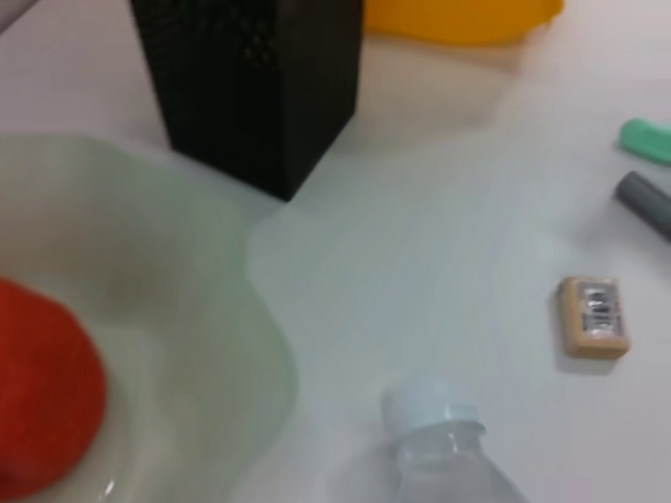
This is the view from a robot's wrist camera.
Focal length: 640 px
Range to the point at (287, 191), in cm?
roughly 30.3 cm
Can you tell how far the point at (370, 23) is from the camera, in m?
roughly 0.369 m
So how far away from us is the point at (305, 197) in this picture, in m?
roughly 0.312 m
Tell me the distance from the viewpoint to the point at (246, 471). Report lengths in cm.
roughly 24.4 cm
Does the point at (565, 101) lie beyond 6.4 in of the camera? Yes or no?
yes
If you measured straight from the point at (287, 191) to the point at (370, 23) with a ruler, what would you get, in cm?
roughly 12.9 cm
